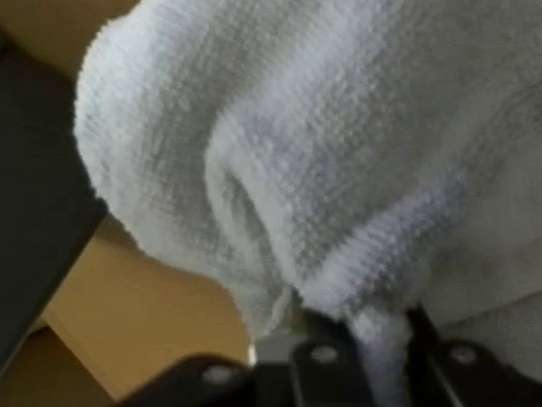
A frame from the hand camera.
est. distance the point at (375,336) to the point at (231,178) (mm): 39
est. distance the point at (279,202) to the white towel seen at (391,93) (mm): 27
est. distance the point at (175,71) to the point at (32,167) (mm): 267
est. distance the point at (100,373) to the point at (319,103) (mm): 531
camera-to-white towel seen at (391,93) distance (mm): 133
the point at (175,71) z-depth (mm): 138
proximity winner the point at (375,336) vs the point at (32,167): point at (375,336)
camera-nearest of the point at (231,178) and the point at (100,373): point at (231,178)
